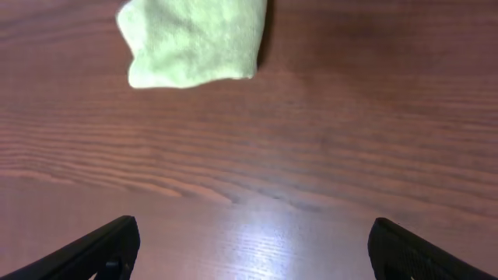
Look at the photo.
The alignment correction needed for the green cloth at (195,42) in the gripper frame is 5.6 cm to the left and 4.9 cm up.
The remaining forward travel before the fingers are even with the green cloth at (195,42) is 20.6 cm.
